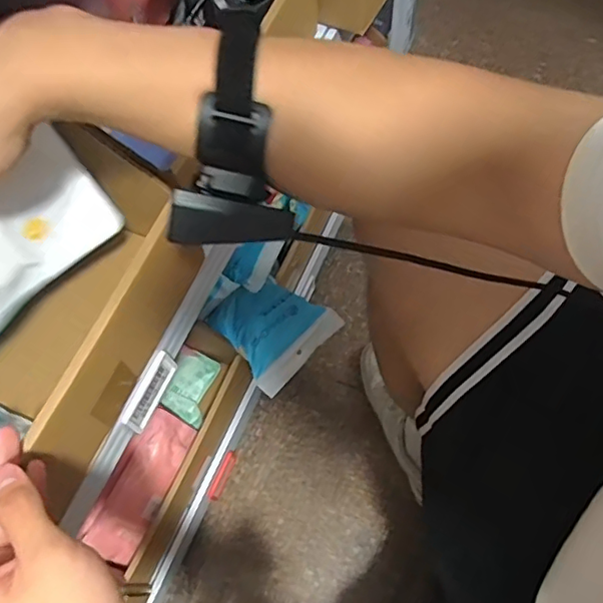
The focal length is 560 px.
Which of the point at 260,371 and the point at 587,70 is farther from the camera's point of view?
the point at 587,70

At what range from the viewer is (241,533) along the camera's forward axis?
0.885 meters

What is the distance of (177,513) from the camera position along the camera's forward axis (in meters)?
0.757

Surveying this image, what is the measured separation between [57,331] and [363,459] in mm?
586

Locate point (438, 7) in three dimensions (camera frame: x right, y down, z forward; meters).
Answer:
(0.355, -0.764, 1.462)

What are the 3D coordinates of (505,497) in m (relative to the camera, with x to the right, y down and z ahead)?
(0.175, 0.168, 0.482)

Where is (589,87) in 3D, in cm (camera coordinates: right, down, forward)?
(66.8, -49.6, 130.5)

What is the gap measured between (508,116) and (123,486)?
606 mm

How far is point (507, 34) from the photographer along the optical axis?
51.78 inches

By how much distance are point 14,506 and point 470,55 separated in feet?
4.381

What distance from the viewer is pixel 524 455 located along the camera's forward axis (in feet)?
1.557

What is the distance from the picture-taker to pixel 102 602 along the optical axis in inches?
11.09

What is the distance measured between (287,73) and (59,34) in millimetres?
107

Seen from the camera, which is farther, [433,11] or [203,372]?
[433,11]

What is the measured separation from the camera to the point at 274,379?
0.713 meters

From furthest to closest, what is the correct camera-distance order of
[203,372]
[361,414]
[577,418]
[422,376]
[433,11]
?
[433,11] → [361,414] → [203,372] → [422,376] → [577,418]

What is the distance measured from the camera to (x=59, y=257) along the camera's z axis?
1.367ft

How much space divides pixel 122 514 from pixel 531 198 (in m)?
0.607

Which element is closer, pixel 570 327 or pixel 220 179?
pixel 220 179

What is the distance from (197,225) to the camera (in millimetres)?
305

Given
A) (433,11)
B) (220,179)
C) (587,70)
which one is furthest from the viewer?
(433,11)

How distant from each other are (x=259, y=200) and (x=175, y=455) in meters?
0.508

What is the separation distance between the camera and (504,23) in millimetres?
1327
